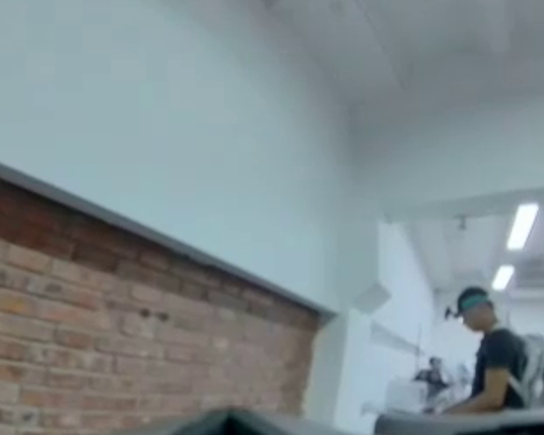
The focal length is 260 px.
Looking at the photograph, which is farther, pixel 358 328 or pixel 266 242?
pixel 358 328

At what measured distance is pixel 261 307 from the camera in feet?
3.634

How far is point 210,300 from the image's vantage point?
899mm

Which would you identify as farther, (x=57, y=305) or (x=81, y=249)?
(x=81, y=249)

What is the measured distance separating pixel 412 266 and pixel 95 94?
12.422ft

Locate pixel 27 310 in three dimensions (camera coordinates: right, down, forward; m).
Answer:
(-0.578, 0.195, 0.441)

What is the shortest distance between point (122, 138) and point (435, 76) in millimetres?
2263

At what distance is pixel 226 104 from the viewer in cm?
98.3

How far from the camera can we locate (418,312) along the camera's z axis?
3487 mm

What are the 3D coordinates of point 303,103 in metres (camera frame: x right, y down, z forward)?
(0.187, -0.650, 1.525)

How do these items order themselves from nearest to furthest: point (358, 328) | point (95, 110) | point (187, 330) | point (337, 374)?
1. point (95, 110)
2. point (187, 330)
3. point (337, 374)
4. point (358, 328)

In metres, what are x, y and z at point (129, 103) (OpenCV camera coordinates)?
(-0.375, -0.333, 0.664)

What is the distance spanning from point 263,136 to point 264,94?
0.242 m

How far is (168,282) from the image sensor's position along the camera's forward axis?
0.779 meters

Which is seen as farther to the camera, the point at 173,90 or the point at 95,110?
the point at 173,90

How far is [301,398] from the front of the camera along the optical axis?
4.069 ft

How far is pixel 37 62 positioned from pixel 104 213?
0.425 m

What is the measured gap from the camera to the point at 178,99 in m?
0.806

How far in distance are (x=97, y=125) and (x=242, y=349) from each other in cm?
92.0

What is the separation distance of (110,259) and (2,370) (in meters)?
0.405

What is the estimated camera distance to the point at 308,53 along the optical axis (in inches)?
70.97

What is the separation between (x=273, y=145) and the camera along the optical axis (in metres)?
1.177

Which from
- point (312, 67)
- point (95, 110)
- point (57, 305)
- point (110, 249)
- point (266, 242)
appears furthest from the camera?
point (312, 67)
